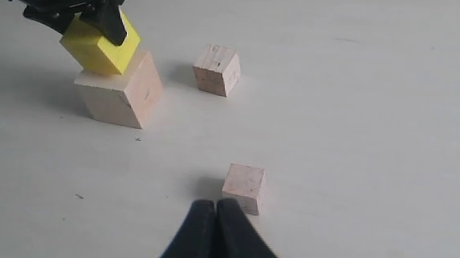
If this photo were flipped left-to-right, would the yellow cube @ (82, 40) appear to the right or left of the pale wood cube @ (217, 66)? right
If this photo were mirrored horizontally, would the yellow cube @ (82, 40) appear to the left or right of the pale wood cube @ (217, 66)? right
